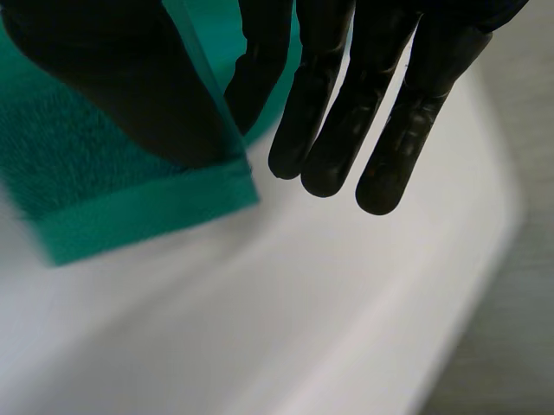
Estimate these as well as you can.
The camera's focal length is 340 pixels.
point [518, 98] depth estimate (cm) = 54.1
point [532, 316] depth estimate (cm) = 68.1
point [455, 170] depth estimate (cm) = 51.2
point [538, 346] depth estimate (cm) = 70.1
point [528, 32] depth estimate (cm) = 49.8
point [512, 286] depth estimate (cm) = 68.2
